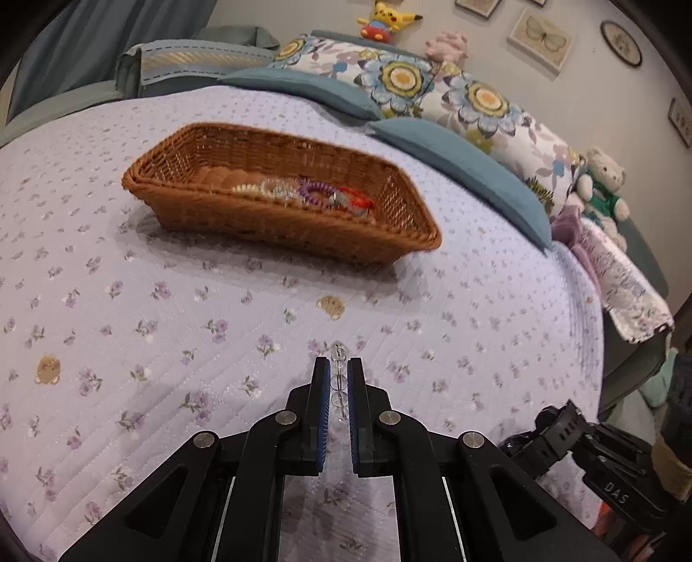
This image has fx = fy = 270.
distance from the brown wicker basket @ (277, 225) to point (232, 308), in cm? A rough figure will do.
~7 cm

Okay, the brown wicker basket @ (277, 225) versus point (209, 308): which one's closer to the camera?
point (209, 308)

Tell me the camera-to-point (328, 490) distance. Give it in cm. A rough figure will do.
~11 cm

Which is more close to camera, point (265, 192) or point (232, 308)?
point (232, 308)

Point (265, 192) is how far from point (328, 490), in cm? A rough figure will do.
~25 cm

